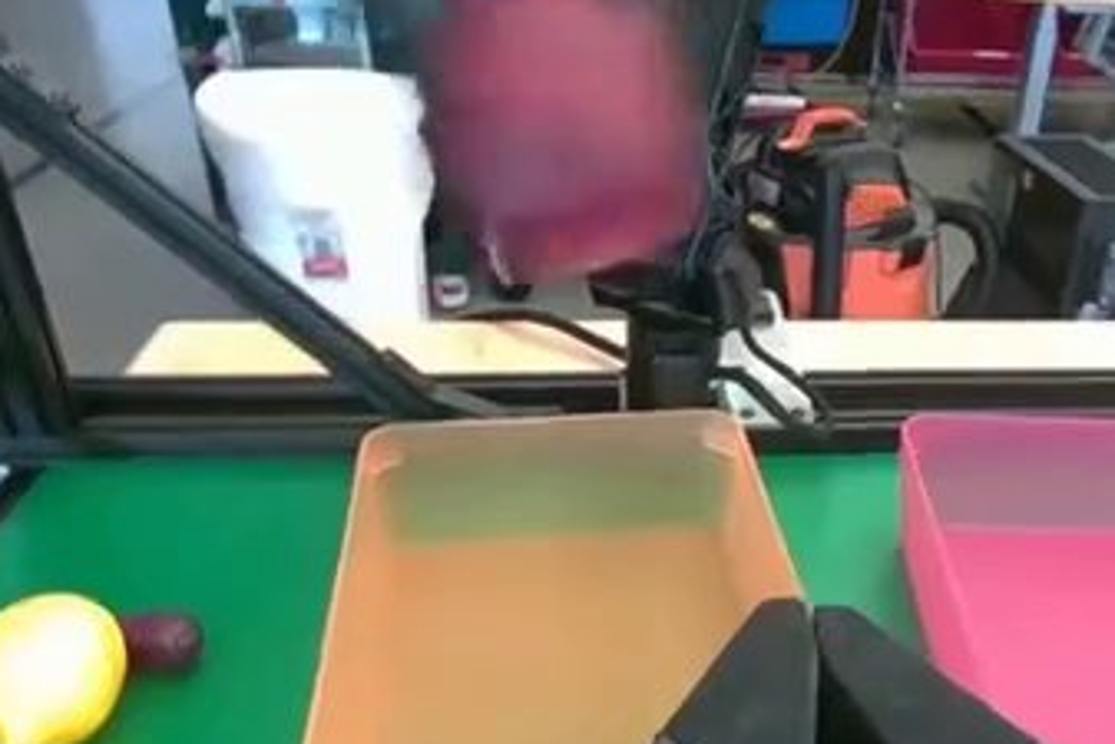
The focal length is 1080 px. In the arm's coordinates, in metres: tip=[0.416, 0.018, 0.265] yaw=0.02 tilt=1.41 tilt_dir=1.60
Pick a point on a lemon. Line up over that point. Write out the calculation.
Lemon: pixel (51, 659)
Where the gripper would land: below the picture
Error right in the picture ≈ -0.271 m
Error up in the picture ≈ 0.233 m
Picture right, in the arm's axes = (cos(yaw), sin(yaw)) = (cos(0.02), sin(0.02)) = (1.000, 0.020)
Picture up, in the arm's axes = (-sin(yaw), cos(yaw)) = (-0.020, 1.000)
Move = error right × picture right + error up × picture up = -0.271 × (1.000, 0.020) + 0.233 × (-0.020, 1.000) = (-0.276, 0.228) m
New position = tip + move = (0.416, 0.018) + (-0.276, 0.228) = (0.140, 0.246) m
Length of the move = √((-0.276)² + 0.228²) = 0.358 m
Lined up before the move (within 0.02 m)? 0.358 ≥ 0.02, so no
